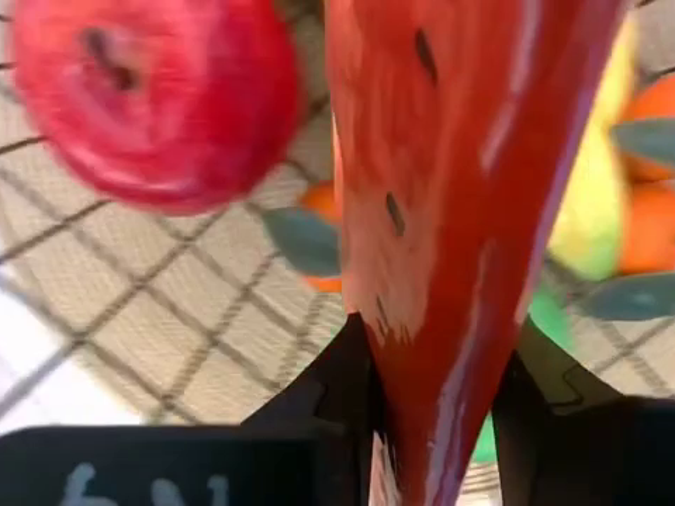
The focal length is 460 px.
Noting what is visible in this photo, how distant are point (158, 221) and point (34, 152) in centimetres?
5.7

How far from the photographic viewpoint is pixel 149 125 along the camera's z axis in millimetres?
124

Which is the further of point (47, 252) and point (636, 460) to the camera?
point (47, 252)

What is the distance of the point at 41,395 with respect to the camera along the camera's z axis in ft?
0.83

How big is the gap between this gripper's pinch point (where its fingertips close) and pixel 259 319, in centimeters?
12.9

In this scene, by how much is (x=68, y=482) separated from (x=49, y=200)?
0.669 feet

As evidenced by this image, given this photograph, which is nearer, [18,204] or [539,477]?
[539,477]

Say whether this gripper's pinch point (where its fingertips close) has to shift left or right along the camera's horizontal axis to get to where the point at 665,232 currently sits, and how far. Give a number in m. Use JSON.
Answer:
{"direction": "right", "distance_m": 0.113}

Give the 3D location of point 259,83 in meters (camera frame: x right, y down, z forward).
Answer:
(-0.021, -0.046, 0.127)

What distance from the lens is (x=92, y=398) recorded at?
0.827 ft

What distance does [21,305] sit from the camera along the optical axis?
0.23 metres

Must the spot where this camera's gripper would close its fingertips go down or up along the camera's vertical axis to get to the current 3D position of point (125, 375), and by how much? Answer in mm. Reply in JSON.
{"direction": "down", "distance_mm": 45}

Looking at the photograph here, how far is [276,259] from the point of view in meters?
0.21

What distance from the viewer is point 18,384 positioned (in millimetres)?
253

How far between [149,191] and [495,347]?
0.11 meters

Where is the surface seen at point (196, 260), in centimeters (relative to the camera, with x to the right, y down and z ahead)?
(-6.4, 0.4, 21.4)

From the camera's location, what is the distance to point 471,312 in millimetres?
59

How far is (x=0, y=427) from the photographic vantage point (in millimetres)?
266

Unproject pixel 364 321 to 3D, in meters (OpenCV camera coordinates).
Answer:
(0.006, 0.013, 0.088)

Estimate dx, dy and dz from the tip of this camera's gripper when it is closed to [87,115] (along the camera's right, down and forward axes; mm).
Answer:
(-84, -55, 17)

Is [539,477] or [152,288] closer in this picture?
[539,477]

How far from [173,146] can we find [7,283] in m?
0.16

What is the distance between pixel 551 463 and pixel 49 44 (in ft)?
0.47

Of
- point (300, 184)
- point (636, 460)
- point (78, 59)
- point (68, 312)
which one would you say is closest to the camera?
point (636, 460)

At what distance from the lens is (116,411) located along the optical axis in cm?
25.4

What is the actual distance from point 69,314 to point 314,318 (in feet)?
0.40

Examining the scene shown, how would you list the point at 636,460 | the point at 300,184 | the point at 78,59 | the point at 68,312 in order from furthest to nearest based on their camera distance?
the point at 68,312 > the point at 300,184 > the point at 78,59 > the point at 636,460
